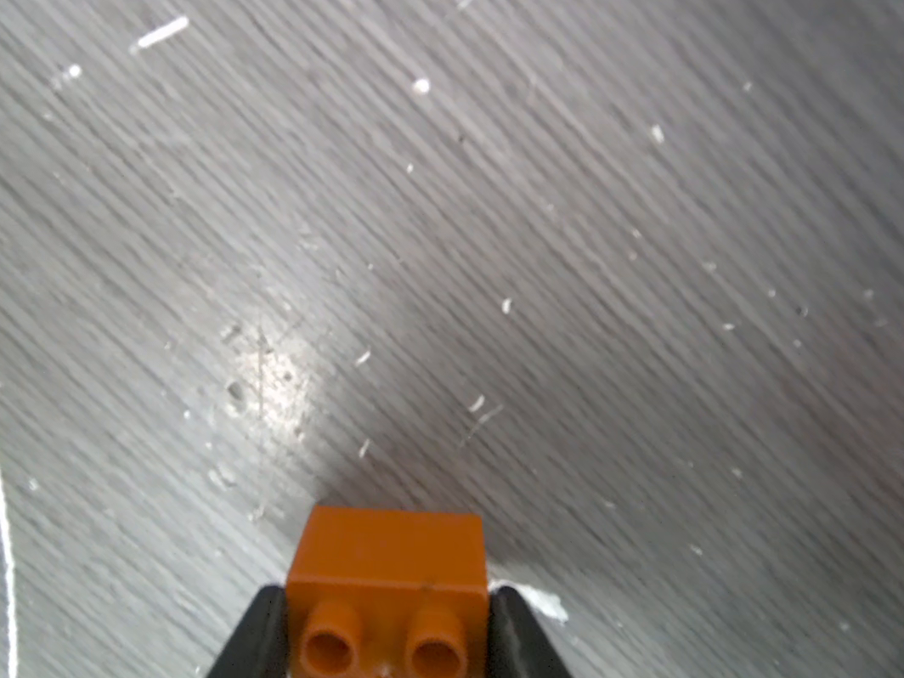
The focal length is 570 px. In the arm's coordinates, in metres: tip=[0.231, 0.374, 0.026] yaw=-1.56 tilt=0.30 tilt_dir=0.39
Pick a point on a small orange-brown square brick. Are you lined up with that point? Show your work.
Small orange-brown square brick: at (387, 567)
Spot straight below the gripper: (401, 612)
Gap right in the picture ≈ -0.002 m
Gap up in the picture ≈ 0.011 m
Picture right, in the arm's axes = (cos(yaw), sin(yaw)) = (cos(-1.56), sin(-1.56)) = (0.011, -1.000)
Picture up, in the arm's axes = (-sin(yaw), cos(yaw)) = (1.000, 0.011)
Move = gap right · picture right + gap up · picture up = -0.002 · (0.011, -1.000) + 0.011 · (1.000, 0.011) = (0.011, 0.002) m
Goal = tip + move = (0.231, 0.374) + (0.011, 0.002) = (0.242, 0.376) m
Length of the move = √(0.011² + 0.002²) = 0.011 m
Lined up (within 0.02 m)? 0.011 < 0.02, so yes
